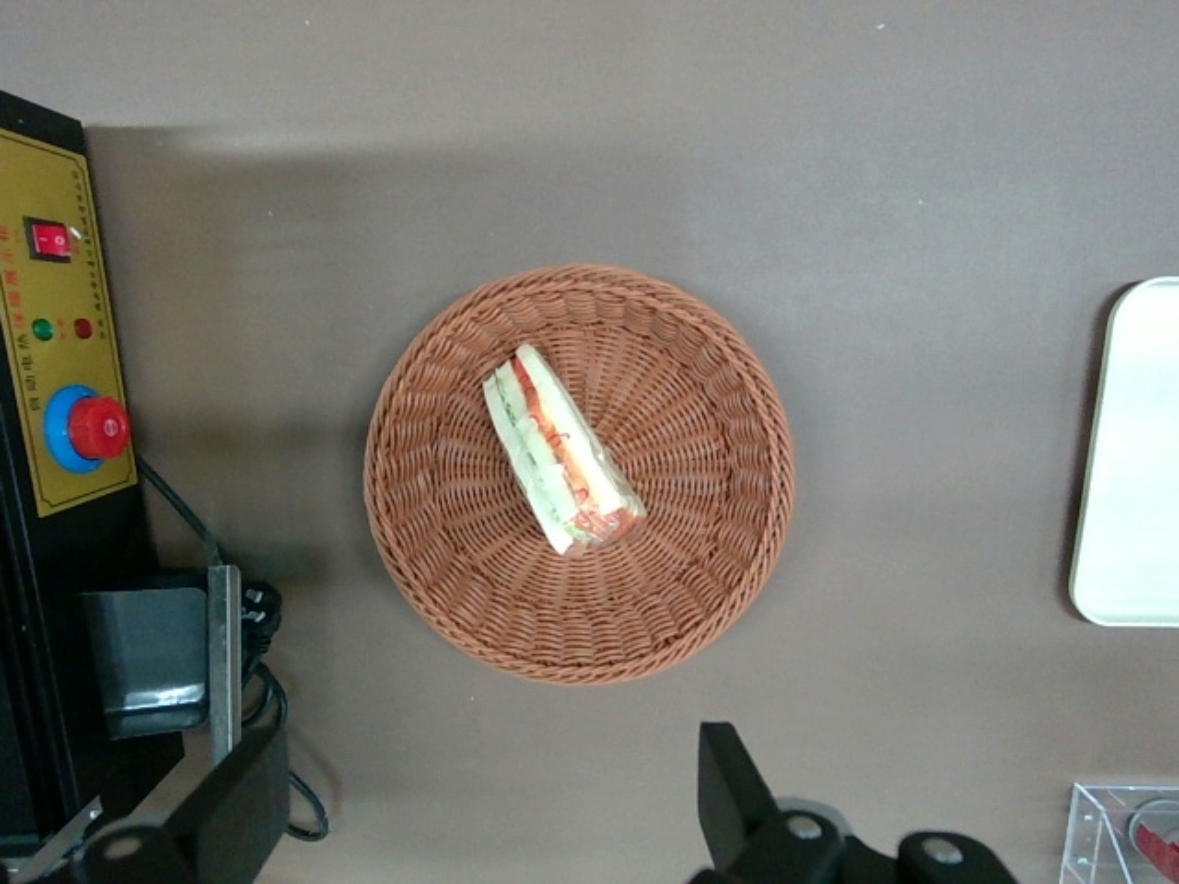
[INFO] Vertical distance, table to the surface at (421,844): 0.000 m.
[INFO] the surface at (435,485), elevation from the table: 0.018 m.
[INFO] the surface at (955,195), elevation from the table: 0.000 m.
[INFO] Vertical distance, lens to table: 0.525 m.
